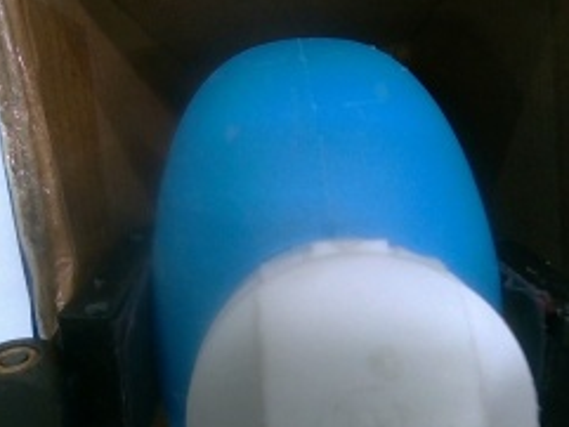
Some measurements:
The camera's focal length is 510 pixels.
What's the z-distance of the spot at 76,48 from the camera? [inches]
Approx. 3.9 in.
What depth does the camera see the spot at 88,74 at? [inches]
Approx. 4.0 in.
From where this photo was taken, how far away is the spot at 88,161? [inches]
Approx. 3.9 in.
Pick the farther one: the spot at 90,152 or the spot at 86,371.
The spot at 90,152.
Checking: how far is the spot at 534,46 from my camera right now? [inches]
Approx. 4.4 in.
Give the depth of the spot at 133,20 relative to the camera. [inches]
Approx. 5.1 in.
